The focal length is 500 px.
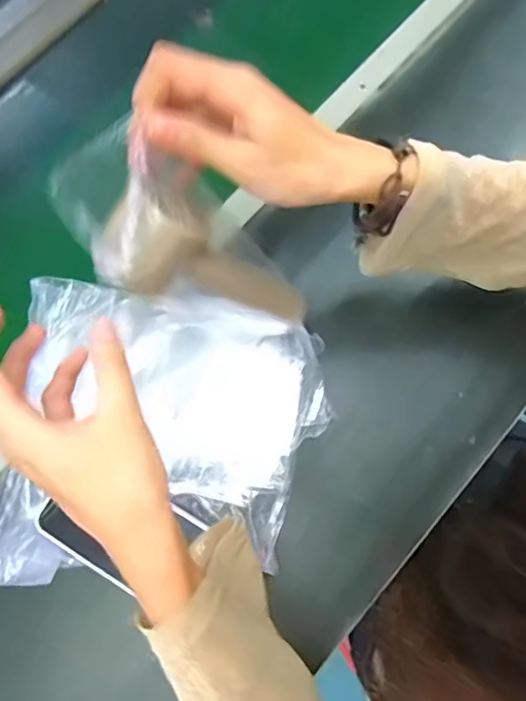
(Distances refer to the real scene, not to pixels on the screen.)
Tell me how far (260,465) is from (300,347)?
0.111 metres

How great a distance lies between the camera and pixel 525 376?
17.17 inches

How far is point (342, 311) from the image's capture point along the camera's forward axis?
470mm

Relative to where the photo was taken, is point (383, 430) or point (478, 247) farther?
point (383, 430)

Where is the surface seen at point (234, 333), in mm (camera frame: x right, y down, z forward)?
(-26, -16, 462)

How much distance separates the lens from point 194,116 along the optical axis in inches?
10.66

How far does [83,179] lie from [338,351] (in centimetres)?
26.4

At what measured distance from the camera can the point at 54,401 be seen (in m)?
0.288

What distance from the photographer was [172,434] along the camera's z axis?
445 millimetres

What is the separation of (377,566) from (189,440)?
0.186 meters

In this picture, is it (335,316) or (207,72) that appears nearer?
(207,72)

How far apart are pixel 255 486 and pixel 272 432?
4.9 centimetres

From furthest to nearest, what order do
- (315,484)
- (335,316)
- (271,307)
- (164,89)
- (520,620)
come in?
(335,316), (315,484), (271,307), (164,89), (520,620)

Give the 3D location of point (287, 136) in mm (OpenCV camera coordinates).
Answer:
(13, -116, 273)

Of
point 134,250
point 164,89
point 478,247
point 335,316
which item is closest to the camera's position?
point 164,89

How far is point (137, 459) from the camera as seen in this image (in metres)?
0.253

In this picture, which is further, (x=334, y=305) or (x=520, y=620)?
(x=334, y=305)

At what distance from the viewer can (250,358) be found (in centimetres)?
46.1

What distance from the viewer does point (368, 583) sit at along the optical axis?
39.1cm

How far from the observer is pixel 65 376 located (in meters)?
0.291

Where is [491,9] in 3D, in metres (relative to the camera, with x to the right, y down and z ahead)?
(0.240, -0.358, 0.525)

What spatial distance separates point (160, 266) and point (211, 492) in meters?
0.211

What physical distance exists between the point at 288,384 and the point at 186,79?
0.878 feet
